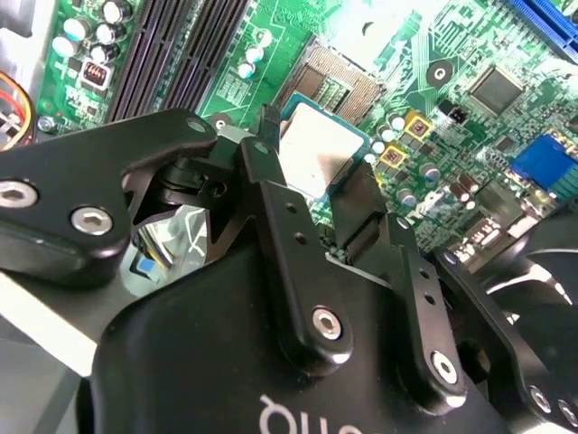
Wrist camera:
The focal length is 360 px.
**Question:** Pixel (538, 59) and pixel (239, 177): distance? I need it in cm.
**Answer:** 15.0 cm

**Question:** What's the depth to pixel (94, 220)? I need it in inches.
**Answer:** 2.6 in

